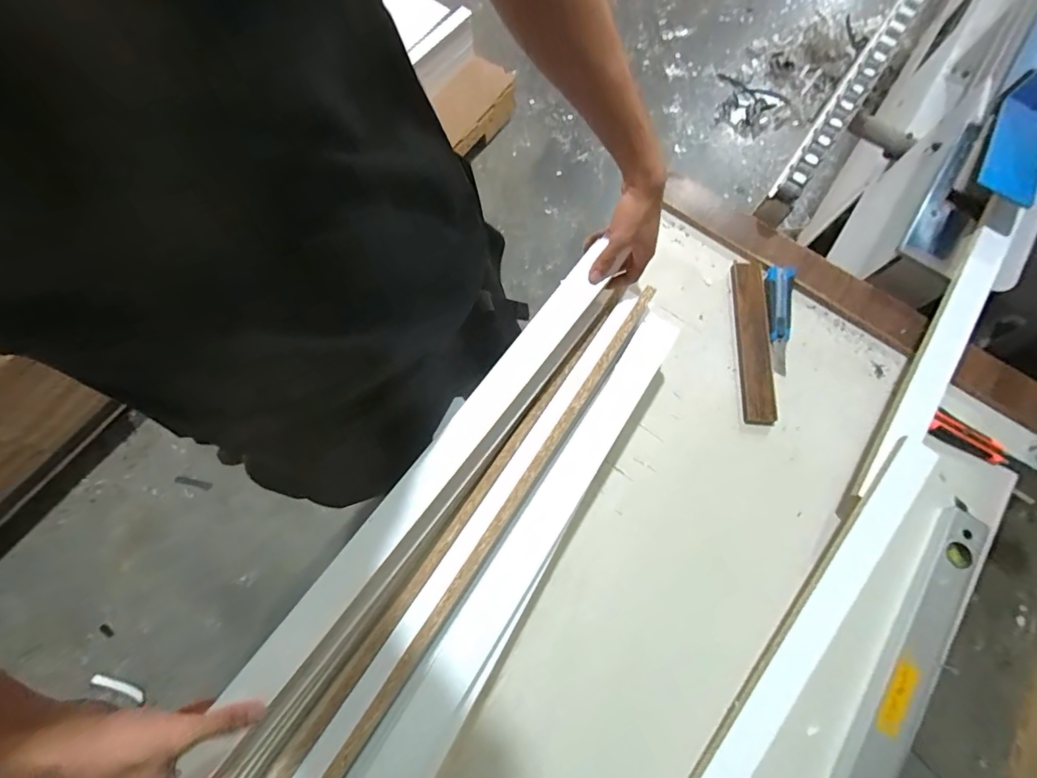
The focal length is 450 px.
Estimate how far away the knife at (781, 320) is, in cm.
71.8
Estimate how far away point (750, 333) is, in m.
0.700
